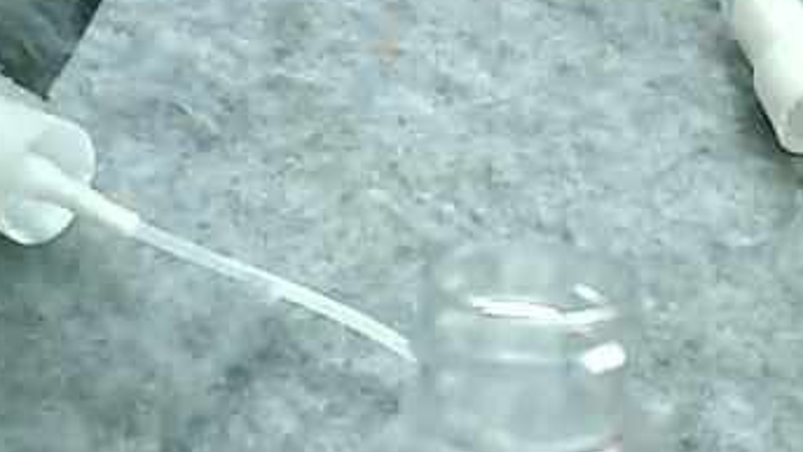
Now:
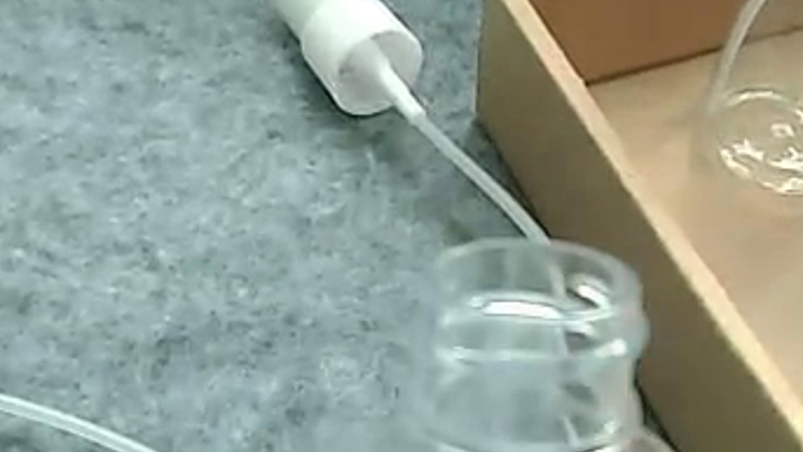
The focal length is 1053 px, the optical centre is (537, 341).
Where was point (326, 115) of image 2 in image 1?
[759, 144]
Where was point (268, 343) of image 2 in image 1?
[665, 361]
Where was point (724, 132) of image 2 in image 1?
out of view
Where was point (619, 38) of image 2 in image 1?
out of view
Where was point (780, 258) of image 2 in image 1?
out of view
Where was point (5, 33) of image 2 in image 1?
out of view
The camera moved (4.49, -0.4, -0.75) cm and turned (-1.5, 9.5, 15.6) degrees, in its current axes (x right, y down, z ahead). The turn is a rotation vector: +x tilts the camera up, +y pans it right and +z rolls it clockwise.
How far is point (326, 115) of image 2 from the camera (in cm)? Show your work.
Same point in image 1: (759, 144)
Lens distortion: small
With the camera's turn undone = (759, 144) rotated by (1.5, -9.5, -15.6) degrees = (520, 91)
Shift in x = 520 - 326 = 194 px
Pixels from centre = 520 - 537 = -17 px
Depth = (focal length * move right - pixels from centre * move ahead) / shift = (1053 * 4.49 - (-17) * (-0.75)) / 194 = (4727.97 - 12.75) / 194 = 4715.22 / 194 = 24.3 cm
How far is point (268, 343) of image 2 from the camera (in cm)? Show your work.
Same point in image 1: (665, 361)
Lens distortion: small
With the camera's turn undone = (665, 361) rotated by (1.5, -9.5, -15.6) degrees = (489, 322)
Shift in x = 489 - 268 = 221 px
Pixels from centre = 489 - 537 = -48 px
Depth = (focal length * move right - pixels from centre * move ahead) / shift = (1053 * 4.49 - (-48) * (-0.75)) / 221 = (4727.97 - 36) / 221 = 4691.97 / 221 = 21.2 cm
